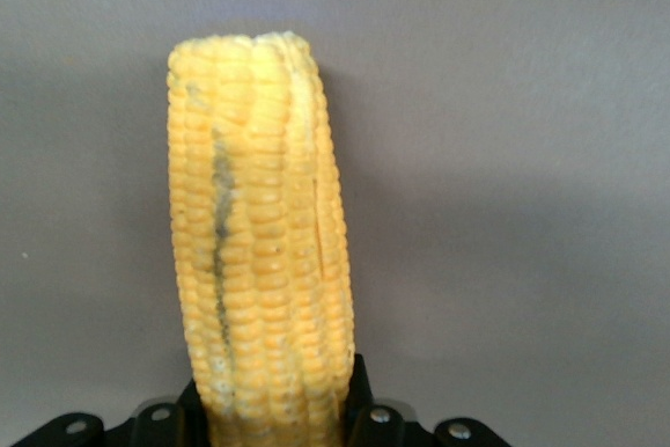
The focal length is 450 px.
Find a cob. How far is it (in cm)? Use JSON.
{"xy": [256, 202], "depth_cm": 11.1}
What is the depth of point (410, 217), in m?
0.154
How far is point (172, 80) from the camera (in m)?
0.112
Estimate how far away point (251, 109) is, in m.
0.110
